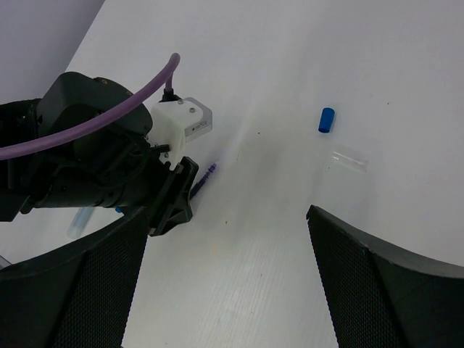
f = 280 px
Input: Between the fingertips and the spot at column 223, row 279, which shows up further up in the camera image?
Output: In the camera image, the fingertips appear further up.
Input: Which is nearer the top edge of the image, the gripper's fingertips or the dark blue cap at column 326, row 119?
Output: The dark blue cap at column 326, row 119 is closer to the top edge than the gripper's fingertips.
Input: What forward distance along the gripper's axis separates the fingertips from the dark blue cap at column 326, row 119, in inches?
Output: About 8.4 inches, forward only.
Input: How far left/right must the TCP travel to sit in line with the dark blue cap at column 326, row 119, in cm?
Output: Should be 12.9 centimetres to the right.
